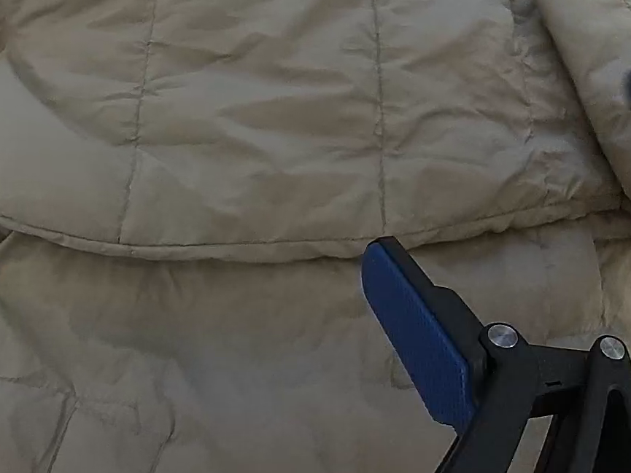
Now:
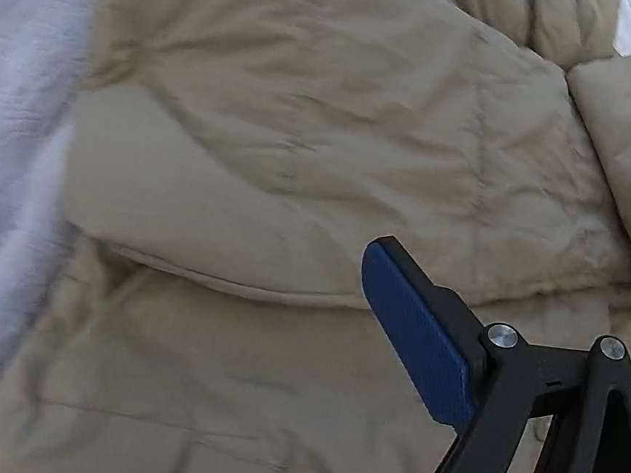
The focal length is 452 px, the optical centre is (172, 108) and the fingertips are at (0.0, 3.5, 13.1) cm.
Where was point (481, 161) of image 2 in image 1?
[378, 84]
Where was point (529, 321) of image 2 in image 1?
[480, 263]
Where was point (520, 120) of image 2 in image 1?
[433, 34]
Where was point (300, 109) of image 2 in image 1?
[147, 56]
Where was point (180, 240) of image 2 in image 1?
[33, 201]
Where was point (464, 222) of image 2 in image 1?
[363, 156]
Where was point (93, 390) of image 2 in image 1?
out of view
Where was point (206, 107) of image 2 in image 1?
[59, 70]
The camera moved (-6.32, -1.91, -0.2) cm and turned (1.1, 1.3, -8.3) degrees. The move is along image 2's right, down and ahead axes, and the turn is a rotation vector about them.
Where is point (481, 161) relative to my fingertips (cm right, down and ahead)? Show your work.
Same point in image 1: (378, 84)
Lens distortion: too large to triangulate
Estimated depth ≈ 17.2 cm
Right of the camera ≈ 14.2 cm
Down from the camera ≈ 2.4 cm
Offset = (right, down, depth) - fingertips = (14.2, 2.4, 17.2) - (0.0, 3.5, 13.1) = (14.2, -1.1, 4.1) cm
Between the fingers? no
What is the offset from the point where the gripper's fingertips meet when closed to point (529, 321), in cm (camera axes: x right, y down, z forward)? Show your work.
Same point in image 1: (480, 263)
Lens distortion: too large to triangulate
Estimated depth ≈ 15.7 cm
Right of the camera ≈ 18.3 cm
Down from the camera ≈ 11.0 cm
Offset = (right, down, depth) - fingertips = (18.3, 11.0, 15.7) - (0.0, 3.5, 13.1) = (18.3, 7.5, 2.6) cm
Between the fingers? no
